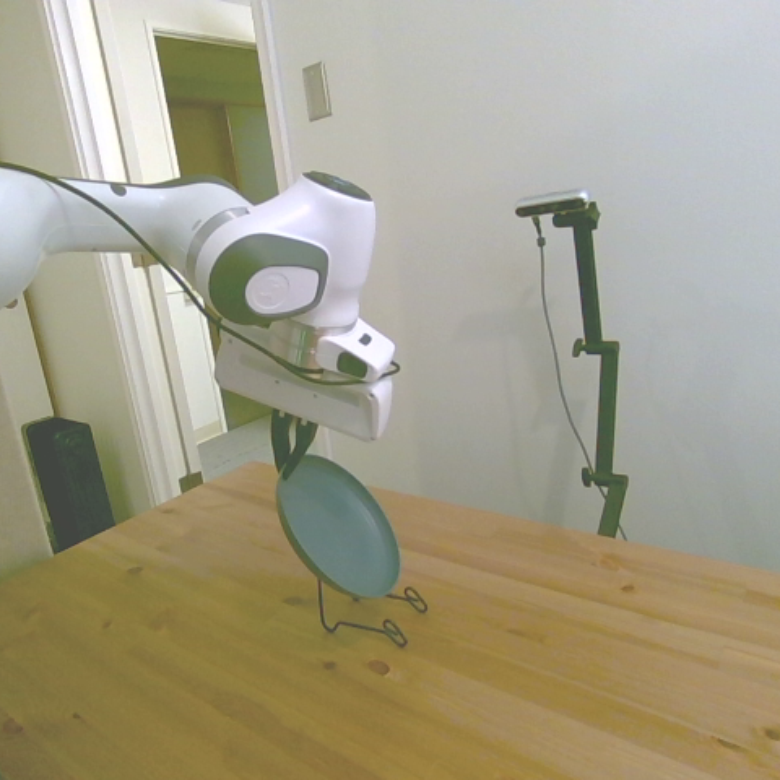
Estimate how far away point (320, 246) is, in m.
0.563
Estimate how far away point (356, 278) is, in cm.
60.5
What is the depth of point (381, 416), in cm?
66.2
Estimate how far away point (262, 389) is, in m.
0.702
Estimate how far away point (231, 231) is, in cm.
53.0
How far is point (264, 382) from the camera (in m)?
0.697
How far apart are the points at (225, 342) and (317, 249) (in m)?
0.184
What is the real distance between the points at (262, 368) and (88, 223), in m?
0.227
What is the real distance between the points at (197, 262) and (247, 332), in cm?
14.5
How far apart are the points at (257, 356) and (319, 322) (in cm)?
10.4
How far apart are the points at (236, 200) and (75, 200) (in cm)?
13.3
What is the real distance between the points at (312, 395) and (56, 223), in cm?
29.4
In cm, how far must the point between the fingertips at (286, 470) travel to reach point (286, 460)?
1.5
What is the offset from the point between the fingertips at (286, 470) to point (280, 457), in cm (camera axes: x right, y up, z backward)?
-0.6, 1.8, 2.0
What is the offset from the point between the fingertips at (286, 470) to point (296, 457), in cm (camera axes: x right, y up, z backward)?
1.4, 1.8, 2.9
